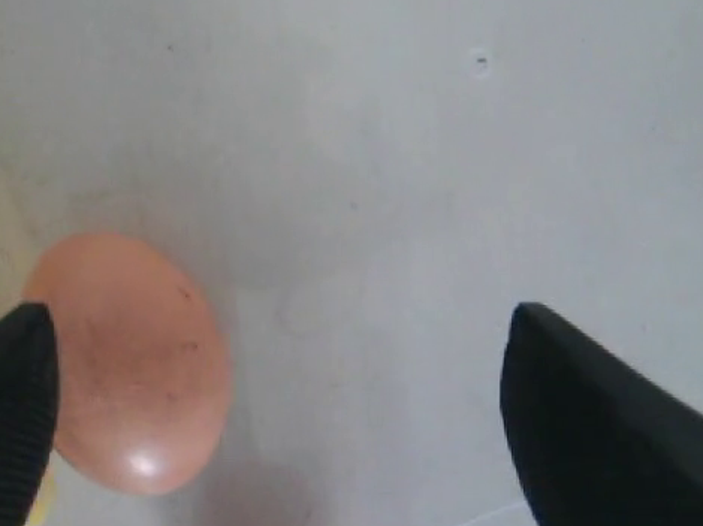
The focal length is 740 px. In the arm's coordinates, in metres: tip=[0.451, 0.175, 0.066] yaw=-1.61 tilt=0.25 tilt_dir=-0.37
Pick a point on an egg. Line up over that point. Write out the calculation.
Egg: pixel (138, 369)
Spot straight below the gripper: (263, 259)
Error right in the picture ~ -0.027 m
Error up in the picture ~ -0.010 m
Picture right, in the arm's axes = (cos(yaw), sin(yaw)) = (cos(-1.61), sin(-1.61)) = (-0.039, -0.999)
Picture up, in the arm's axes = (-sin(yaw), cos(yaw)) = (0.999, -0.039)
Move = error right * picture right + error up * picture up = -0.027 * (-0.039, -0.999) + (-0.010) * (0.999, -0.039) = (-0.009, 0.027) m
Goal = tip + move = (0.451, 0.175) + (-0.009, 0.027) = (0.442, 0.202) m
Length of the move = sqrt((-0.009)**2 + 0.027**2) = 0.028 m
Lined up before the move (within 0.02 m)? 0.028 >= 0.02, so no
